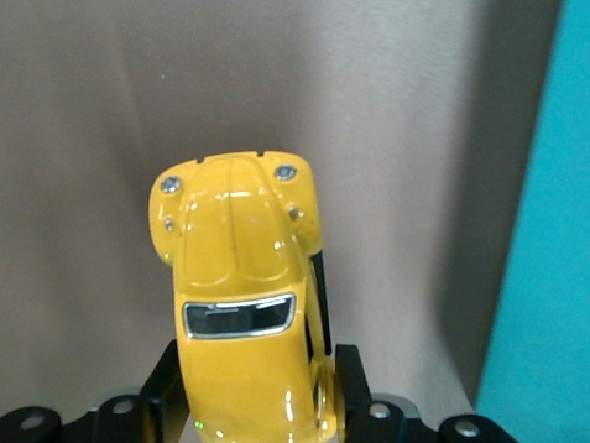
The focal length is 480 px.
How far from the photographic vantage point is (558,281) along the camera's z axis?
14.9 centimetres

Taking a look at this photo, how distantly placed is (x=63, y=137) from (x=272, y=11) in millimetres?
88

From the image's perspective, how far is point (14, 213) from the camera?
183 mm

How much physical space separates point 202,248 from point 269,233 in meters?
0.018

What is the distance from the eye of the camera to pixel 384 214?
18.3cm

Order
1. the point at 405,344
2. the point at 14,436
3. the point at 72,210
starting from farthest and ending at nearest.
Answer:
the point at 405,344 > the point at 72,210 > the point at 14,436

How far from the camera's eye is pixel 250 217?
0.408 feet

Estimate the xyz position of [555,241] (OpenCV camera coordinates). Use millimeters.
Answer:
(83, 6, 152)

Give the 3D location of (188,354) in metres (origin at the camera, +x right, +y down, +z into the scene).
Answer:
(-0.028, 0.035, 0.128)

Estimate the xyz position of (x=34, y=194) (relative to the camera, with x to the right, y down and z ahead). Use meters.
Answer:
(-0.099, -0.010, 0.180)

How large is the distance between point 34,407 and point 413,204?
13.6 centimetres

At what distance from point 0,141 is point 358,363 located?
0.148 m

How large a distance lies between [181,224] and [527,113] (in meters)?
0.127

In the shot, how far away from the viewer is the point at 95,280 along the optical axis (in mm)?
194

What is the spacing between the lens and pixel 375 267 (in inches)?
7.52

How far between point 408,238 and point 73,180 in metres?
0.129

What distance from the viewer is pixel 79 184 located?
0.179m

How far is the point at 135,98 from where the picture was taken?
167 millimetres

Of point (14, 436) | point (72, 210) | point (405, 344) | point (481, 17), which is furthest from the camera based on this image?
point (405, 344)

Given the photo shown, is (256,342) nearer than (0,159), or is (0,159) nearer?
(256,342)

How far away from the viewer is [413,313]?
19.9 centimetres

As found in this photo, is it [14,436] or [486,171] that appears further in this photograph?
[486,171]

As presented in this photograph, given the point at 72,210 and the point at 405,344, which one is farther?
the point at 405,344
